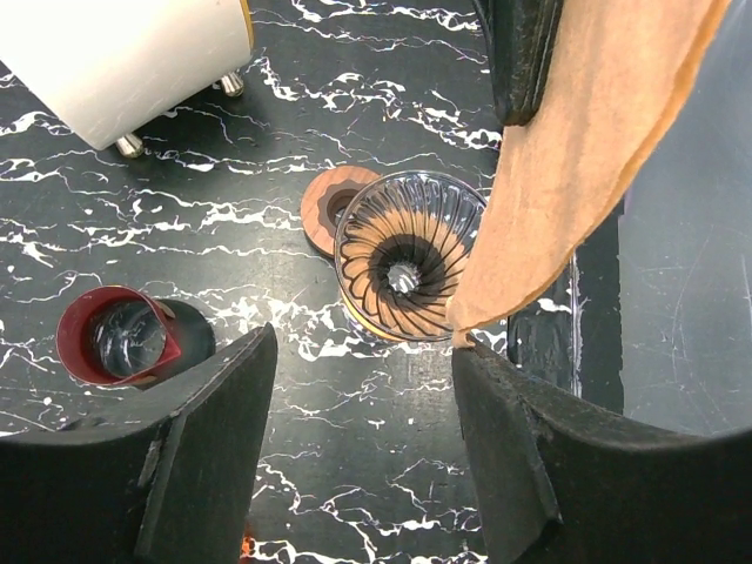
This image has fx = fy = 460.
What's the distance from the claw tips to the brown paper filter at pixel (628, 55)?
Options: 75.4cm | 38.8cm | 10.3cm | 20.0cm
10.3cm
